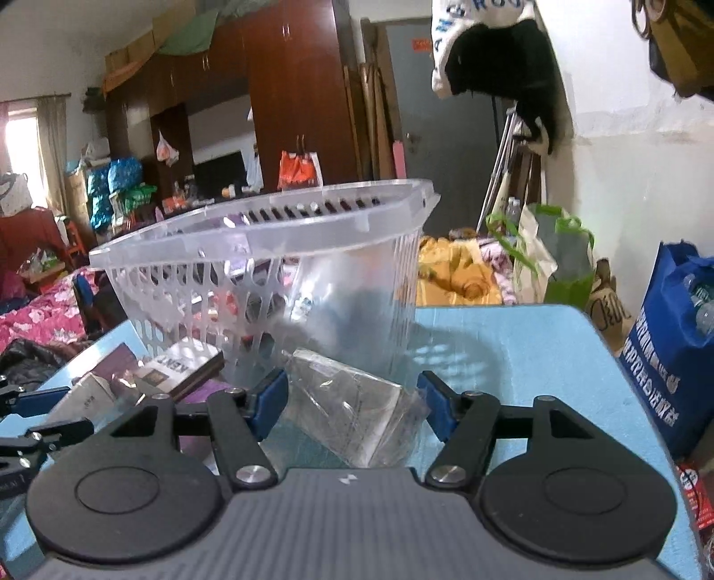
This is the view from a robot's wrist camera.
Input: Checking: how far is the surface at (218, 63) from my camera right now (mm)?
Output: About 2111 millimeters.
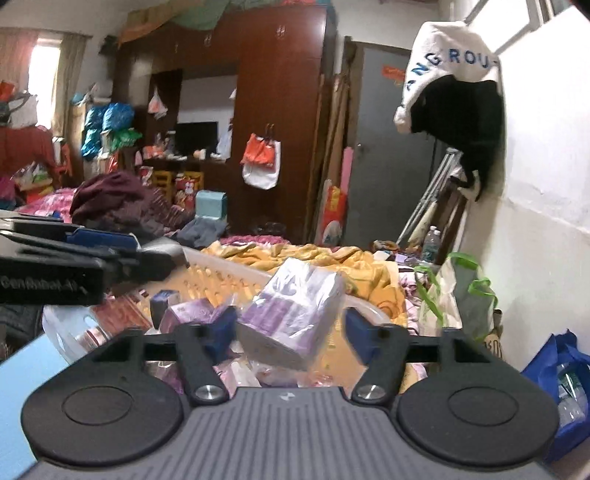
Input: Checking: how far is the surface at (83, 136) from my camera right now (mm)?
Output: About 2442 millimeters.
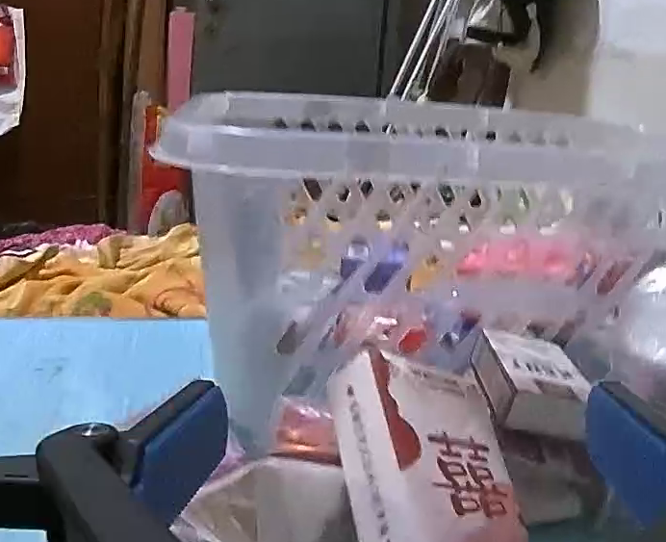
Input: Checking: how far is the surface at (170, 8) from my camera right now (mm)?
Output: About 2613 millimeters.
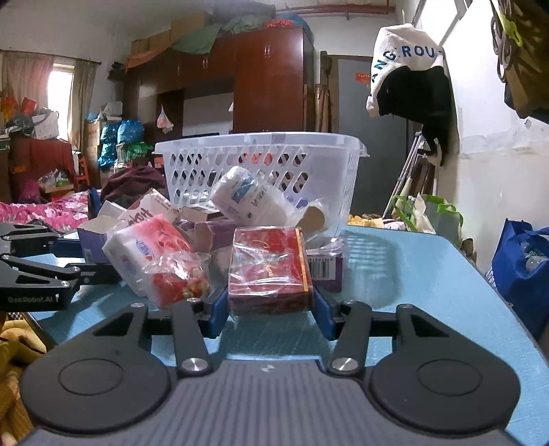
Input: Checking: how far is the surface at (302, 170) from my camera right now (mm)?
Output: About 254 millimeters.
